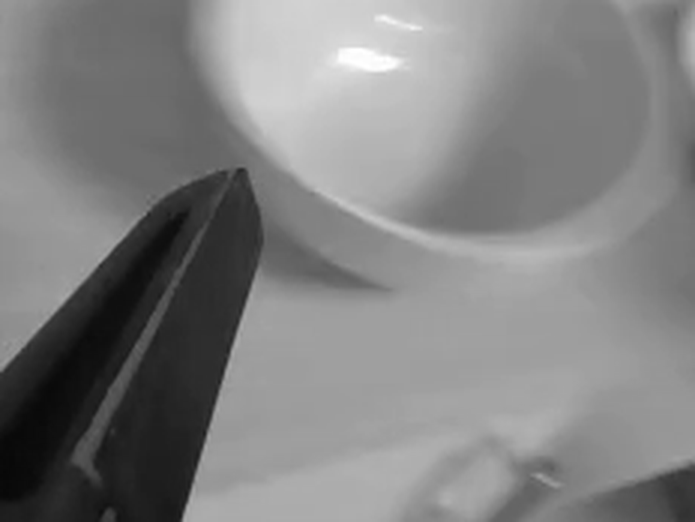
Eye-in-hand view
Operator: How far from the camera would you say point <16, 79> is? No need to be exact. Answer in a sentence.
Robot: Relative to the camera, point <16, 79> sits at a depth of 14 in.
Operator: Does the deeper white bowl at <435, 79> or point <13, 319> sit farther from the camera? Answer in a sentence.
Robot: Of the pair the deeper white bowl at <435, 79> and point <13, 319>, the one farther out is the deeper white bowl at <435, 79>.
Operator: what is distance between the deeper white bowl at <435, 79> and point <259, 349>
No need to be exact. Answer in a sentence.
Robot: As the crow flies, the deeper white bowl at <435, 79> to point <259, 349> is 5 in.
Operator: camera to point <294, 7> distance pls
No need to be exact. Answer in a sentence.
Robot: Point <294, 7> lies at roughly 14 in from the camera.
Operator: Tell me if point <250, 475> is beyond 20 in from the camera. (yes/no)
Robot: no
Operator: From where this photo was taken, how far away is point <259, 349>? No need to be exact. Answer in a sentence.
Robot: From where the picture was taken, point <259, 349> is about 12 in away.
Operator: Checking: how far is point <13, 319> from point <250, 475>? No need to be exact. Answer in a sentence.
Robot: As the crow flies, point <13, 319> to point <250, 475> is 3 in.
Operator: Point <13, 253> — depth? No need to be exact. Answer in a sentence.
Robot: From the viewpoint of this photo, point <13, 253> is 13 in away.
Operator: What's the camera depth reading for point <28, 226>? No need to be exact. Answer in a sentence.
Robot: Seen from the camera, point <28, 226> lies at a depth of 13 in.
